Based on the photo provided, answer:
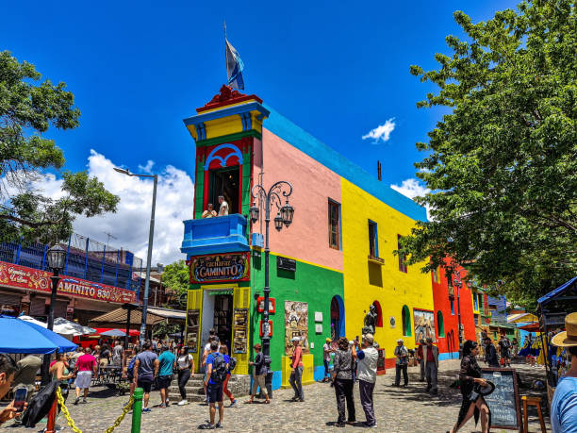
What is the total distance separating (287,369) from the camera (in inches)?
579

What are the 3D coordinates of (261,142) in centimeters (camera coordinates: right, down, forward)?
(-99, -270, 1586)

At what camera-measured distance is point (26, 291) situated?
22.0 metres

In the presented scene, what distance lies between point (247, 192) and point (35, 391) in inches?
339

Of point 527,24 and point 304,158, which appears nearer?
point 527,24

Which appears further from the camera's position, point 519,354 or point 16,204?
point 519,354

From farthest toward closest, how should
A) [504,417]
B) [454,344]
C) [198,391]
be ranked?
[454,344], [198,391], [504,417]

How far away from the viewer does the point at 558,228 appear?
44.1ft

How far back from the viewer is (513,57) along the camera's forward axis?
1318 cm

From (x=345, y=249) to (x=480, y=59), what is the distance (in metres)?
9.47

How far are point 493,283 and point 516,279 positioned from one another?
1.69 meters

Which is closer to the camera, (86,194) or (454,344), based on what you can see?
(86,194)

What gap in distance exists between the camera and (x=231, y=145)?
15.9 metres

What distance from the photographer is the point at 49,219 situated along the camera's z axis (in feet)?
46.8

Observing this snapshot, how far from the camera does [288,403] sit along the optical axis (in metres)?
11.8

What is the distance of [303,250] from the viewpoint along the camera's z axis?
56.1ft

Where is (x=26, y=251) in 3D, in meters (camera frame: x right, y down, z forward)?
(-14.19, 1.89, 23.41)

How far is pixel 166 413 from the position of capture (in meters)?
10.6

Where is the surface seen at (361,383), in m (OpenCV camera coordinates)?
(1.51, 3.46, 8.94)

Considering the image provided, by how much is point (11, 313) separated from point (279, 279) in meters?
10.5

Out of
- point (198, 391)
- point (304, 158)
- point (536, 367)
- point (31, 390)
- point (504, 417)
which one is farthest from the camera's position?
point (536, 367)

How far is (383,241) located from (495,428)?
1536cm

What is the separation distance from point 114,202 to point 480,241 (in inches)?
474
